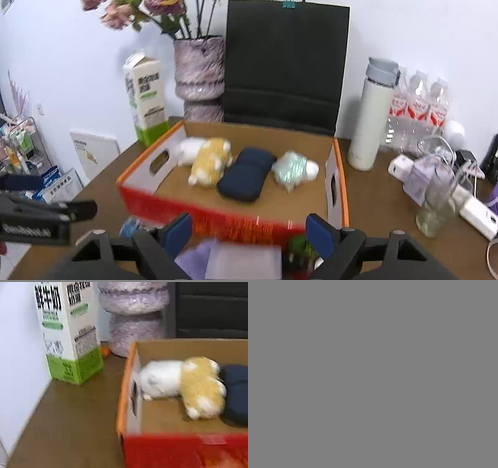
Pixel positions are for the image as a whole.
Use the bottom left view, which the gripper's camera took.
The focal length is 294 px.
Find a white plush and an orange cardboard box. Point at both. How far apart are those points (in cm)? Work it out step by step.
White plush: pixel (159, 378), depth: about 43.0 cm
Orange cardboard box: pixel (234, 453), depth: about 29.3 cm
Offset across the image: about 11.6 cm
Depth offset = 43.0 - 29.3 = 13.7 cm
Total distance = sqrt(offset across the image^2 + depth offset^2) = sqrt(11.6^2 + 13.7^2) = 18.0 cm
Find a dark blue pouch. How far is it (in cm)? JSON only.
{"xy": [245, 396], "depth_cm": 39.6}
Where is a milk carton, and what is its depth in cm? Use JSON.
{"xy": [66, 315], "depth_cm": 41.7}
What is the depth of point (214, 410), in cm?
38.8
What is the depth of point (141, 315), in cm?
51.7
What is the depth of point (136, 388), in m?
0.41
